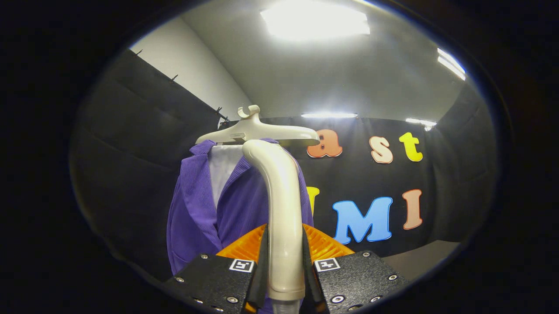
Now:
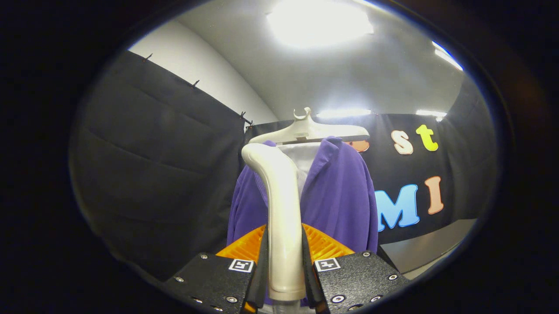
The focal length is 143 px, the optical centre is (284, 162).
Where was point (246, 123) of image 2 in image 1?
[221, 118]
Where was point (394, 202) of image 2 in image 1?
[363, 214]
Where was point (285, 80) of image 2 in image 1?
[272, 77]
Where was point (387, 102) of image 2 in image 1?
[376, 108]
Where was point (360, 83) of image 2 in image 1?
[349, 87]
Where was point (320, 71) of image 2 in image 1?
[309, 71]
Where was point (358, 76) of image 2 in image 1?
[348, 78]
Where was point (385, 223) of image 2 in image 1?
[351, 237]
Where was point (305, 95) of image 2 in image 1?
[291, 95]
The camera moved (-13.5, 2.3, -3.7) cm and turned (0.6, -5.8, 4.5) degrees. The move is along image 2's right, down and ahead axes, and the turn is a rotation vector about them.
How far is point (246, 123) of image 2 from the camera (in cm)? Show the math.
Match in image 1: (221, 118)
Lens distortion: too large to triangulate
Depth ≈ 141.4 cm
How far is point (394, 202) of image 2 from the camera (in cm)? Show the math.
Match in image 1: (363, 214)
Lens distortion: too large to triangulate
Depth ≈ 63.3 cm
